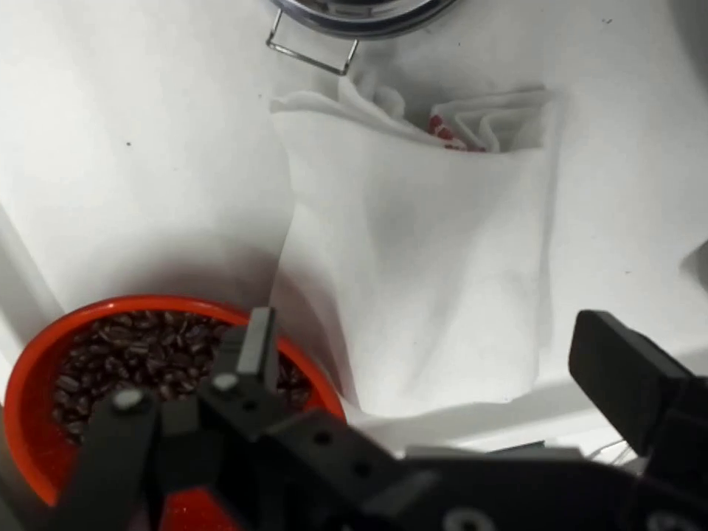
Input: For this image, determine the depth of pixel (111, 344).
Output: 0.267 metres
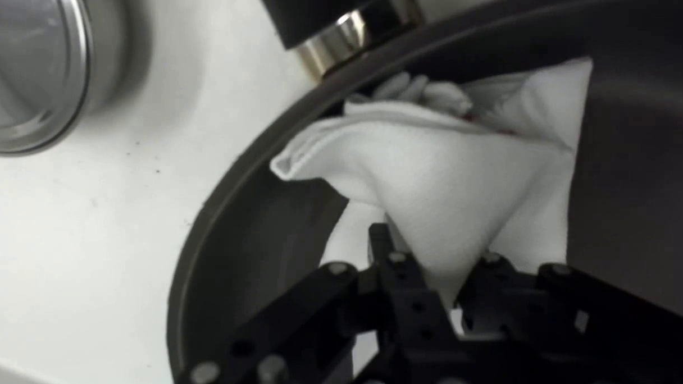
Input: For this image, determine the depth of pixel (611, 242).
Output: 0.190 metres
